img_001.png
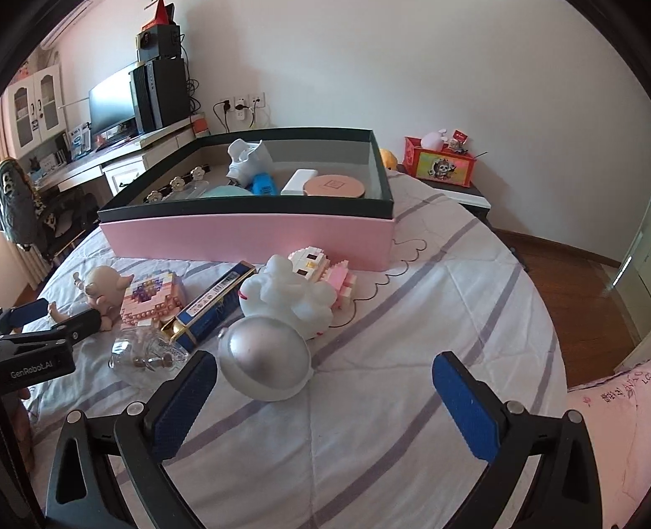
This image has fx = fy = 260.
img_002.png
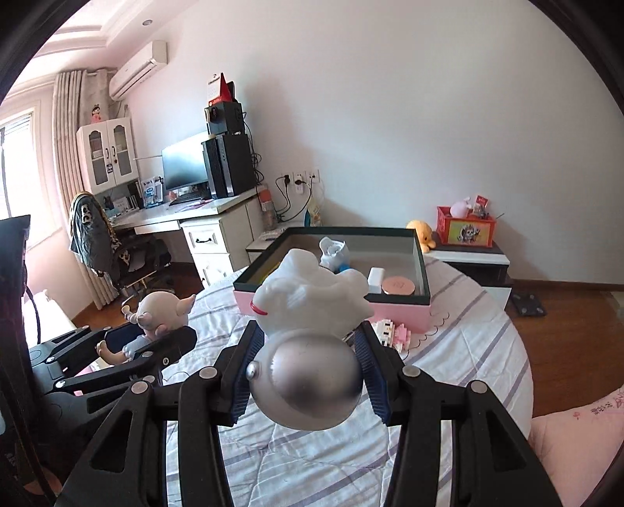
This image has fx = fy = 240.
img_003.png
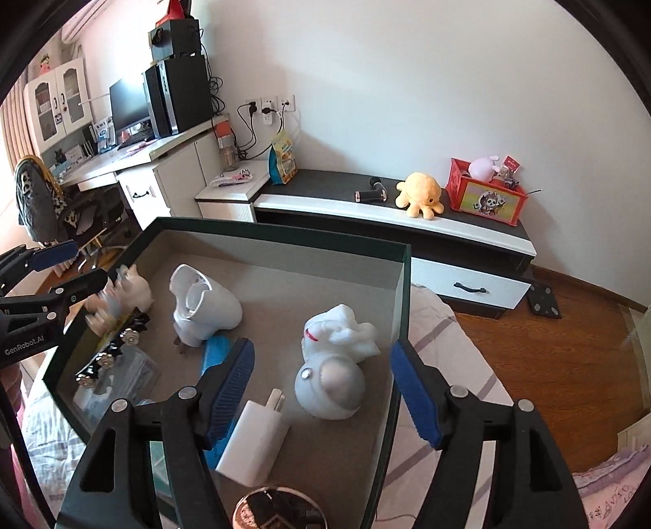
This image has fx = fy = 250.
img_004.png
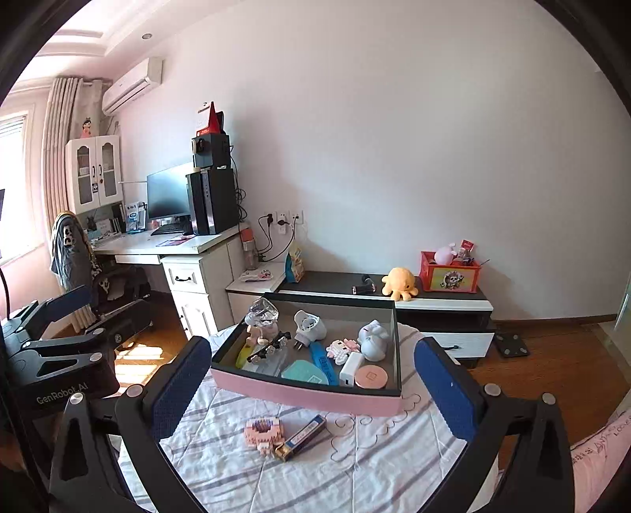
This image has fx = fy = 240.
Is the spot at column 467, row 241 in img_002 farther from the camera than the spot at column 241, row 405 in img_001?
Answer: yes
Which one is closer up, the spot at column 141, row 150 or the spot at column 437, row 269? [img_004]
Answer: spot at column 437, row 269
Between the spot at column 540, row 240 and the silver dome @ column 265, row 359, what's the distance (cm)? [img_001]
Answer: 209.9
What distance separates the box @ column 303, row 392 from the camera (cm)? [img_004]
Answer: 29.1
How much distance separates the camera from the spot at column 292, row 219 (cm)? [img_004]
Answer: 146.5
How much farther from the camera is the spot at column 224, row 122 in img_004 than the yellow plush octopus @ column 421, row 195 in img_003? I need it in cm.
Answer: 48.6
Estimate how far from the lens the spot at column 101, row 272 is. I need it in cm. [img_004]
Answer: 123.5
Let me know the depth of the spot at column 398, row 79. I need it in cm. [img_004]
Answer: 100.5
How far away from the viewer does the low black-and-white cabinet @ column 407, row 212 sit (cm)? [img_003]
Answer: 87.9
